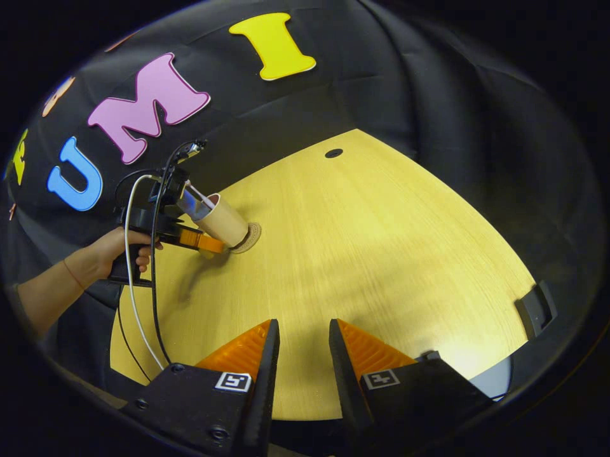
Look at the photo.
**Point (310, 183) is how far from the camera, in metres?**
Approx. 0.476 m

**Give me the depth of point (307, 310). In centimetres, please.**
Approx. 25.4 cm

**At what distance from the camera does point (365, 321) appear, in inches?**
Approx. 8.3 in

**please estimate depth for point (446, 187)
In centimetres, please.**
Approx. 28.5 cm

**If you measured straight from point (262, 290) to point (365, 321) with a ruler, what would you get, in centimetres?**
Approx. 17.6 cm

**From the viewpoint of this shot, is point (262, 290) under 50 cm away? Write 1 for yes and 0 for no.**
1

